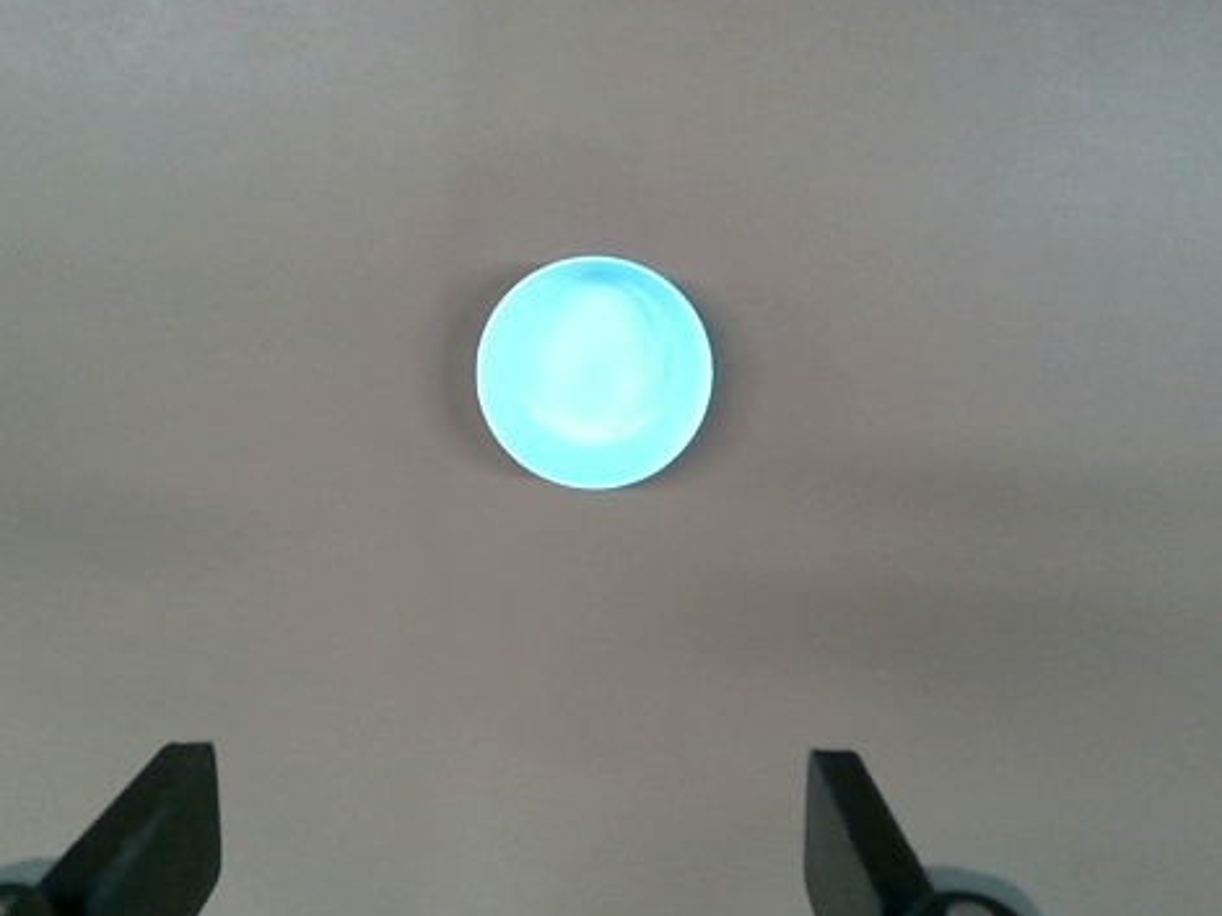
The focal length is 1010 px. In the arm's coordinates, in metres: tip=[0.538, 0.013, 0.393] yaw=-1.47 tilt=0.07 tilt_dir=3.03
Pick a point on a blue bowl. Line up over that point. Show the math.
Blue bowl: pixel (595, 359)
Where the gripper would land: (571, 388)
Offset right in the image ≈ 0.013 m
Offset up in the image ≈ 0.017 m
Image right, in the arm's axes = (cos(yaw), sin(yaw)) = (cos(-1.47), sin(-1.47)) = (0.101, -0.995)
Image up, in the arm's axes = (-sin(yaw), cos(yaw)) = (0.995, 0.101)
Move = offset right × image right + offset up × image up = 0.013 × (0.101, -0.995) + 0.017 × (0.995, 0.101) = (0.018, -0.011) m
Target = tip + move = (0.538, 0.013) + (0.018, -0.011) = (0.556, 0.002) m
Distance to move = √(0.018² + (-0.011)²) = 0.021 m
Lined up to begin with (within 0.02 m)? 0.021 ≥ 0.02, so no
